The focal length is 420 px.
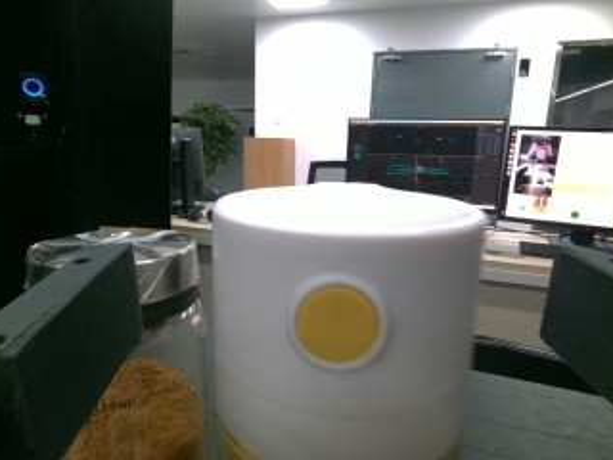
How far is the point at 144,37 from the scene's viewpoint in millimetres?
1375

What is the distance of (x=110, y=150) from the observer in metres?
1.42

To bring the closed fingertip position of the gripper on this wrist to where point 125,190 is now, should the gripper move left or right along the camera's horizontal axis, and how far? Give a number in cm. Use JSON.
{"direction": "left", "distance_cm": 63.0}

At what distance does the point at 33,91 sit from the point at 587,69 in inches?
116.43

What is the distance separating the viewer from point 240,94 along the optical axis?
3.96 metres

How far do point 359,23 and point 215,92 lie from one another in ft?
5.25

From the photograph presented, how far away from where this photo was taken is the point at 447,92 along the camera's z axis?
2.85 meters

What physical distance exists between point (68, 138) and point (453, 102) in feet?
7.86

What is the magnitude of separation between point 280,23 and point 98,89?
2399mm

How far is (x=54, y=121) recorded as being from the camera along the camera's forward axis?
4.437ft

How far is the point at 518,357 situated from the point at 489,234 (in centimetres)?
98.7

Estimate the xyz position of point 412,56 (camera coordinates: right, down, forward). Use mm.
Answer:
(741, -1209, 2905)

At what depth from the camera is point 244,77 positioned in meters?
3.93

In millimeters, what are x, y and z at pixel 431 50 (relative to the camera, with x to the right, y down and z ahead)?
(861, -1228, 2857)

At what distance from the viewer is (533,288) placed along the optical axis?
1.32m

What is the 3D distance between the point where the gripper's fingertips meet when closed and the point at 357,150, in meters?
1.70

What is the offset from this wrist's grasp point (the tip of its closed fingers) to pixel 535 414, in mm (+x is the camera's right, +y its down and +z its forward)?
(240, 194, 339)

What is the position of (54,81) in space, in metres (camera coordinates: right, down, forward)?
(-0.822, -0.485, 1.343)

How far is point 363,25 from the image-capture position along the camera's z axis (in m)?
3.12

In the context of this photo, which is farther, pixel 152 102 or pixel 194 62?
pixel 194 62

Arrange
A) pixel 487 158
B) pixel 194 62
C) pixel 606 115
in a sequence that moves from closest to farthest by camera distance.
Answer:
pixel 487 158 → pixel 606 115 → pixel 194 62

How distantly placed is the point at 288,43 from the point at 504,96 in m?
1.72

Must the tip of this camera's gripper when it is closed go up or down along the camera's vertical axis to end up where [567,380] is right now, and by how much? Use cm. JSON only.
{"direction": "down", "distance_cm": 26.4}

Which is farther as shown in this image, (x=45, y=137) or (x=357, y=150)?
(x=357, y=150)

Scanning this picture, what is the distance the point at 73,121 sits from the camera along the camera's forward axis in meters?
1.34

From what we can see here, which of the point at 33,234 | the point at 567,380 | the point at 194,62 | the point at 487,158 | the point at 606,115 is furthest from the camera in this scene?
the point at 194,62

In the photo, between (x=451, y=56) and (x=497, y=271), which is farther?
(x=451, y=56)
